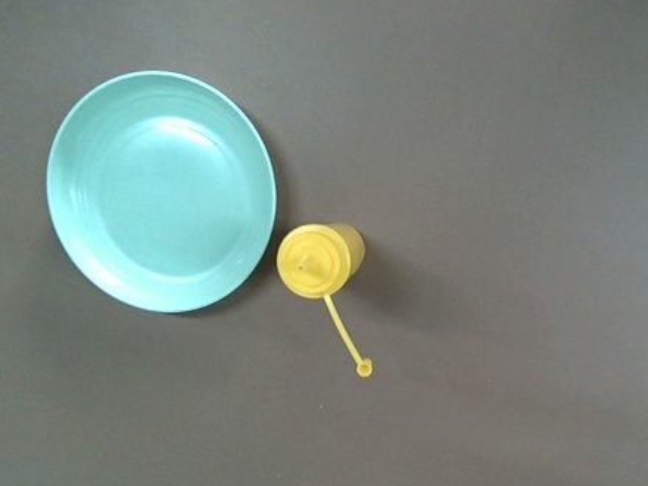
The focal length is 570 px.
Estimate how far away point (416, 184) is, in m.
0.49
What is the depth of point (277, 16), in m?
0.47
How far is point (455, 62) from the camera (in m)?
0.47
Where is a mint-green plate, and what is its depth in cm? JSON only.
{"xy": [164, 198], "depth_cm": 49.9}
